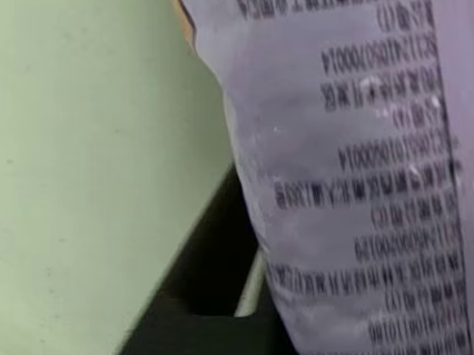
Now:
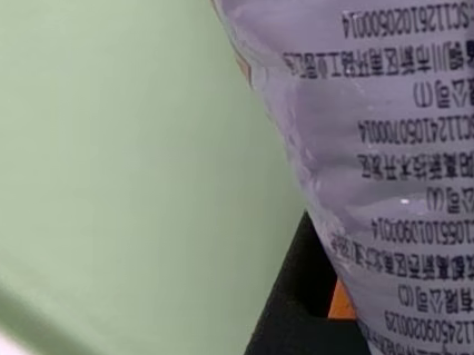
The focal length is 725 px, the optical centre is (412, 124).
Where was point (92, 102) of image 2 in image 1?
[5, 6]
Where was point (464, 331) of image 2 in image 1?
moved
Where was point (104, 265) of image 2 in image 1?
[46, 280]
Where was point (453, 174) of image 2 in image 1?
moved
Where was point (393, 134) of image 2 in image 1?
moved
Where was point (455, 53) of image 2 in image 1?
moved
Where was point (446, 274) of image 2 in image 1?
moved
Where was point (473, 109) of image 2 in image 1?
moved
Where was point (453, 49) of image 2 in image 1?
moved
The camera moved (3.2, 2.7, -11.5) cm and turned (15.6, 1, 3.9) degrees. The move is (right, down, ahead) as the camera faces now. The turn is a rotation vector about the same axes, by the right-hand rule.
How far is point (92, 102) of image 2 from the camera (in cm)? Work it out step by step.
Same point in image 1: (5, 6)
Lens distortion: small
Without the rotation = (5, 6) rotated by (-15.6, -1, -3.9) degrees = (-11, 233)
Parallax in y = 233 − 102 = 131 px
Pixels from centre = 233 − 124 = 109 px
Depth = (focal length × move down − pixels from centre × move ahead) ÷ parallax = (725 × 2.7 − 109 × (-11.5)) ÷ 131 = (1957.5 − (-1253.5)) ÷ 131 = 3211 ÷ 131 = 24.5 cm
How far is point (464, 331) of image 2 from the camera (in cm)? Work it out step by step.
Same point in image 1: it moved, so can't triangulate
Depth by eye ≈ 6.5 cm
